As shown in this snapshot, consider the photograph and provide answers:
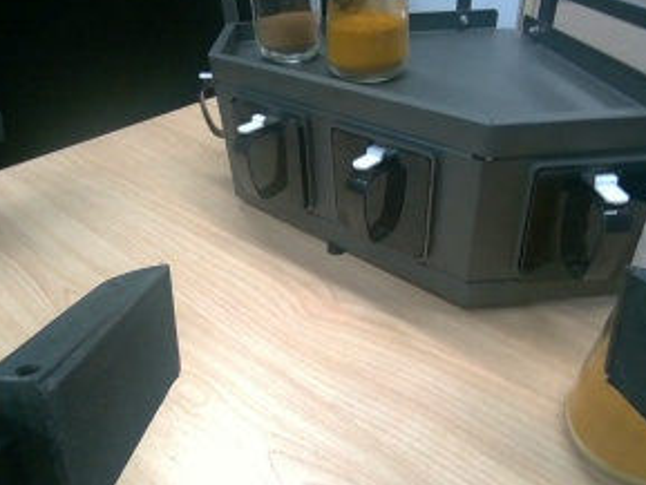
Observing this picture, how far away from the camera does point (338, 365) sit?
11.17 inches

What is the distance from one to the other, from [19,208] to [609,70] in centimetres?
50.4

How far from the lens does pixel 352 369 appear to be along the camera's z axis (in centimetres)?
28.1

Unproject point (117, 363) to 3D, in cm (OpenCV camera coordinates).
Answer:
(-3.1, 1.8, 7.5)

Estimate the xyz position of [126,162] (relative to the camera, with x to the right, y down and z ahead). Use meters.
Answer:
(-0.212, -0.087, 0.539)

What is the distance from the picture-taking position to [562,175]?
24.5cm

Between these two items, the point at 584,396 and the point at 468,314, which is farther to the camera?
the point at 468,314

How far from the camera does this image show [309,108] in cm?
32.2

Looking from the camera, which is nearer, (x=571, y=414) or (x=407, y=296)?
(x=571, y=414)

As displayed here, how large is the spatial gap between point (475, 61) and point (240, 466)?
33.9 centimetres

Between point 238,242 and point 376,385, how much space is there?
0.178 metres

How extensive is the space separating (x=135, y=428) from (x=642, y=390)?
0.290 feet

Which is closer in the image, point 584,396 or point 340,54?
point 584,396

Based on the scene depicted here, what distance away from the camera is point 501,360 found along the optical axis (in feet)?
0.915

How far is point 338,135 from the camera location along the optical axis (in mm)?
312

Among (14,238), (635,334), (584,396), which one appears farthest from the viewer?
(14,238)

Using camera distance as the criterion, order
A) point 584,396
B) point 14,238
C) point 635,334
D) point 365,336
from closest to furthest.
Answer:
point 635,334 < point 584,396 < point 365,336 < point 14,238

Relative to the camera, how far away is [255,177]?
36.2cm

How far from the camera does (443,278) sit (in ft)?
1.015

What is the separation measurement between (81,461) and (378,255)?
0.292 meters

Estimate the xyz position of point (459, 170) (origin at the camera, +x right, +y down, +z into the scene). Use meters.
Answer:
(0.074, -0.039, 0.260)

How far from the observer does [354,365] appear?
0.283 meters

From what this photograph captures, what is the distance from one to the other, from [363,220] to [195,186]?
0.238m
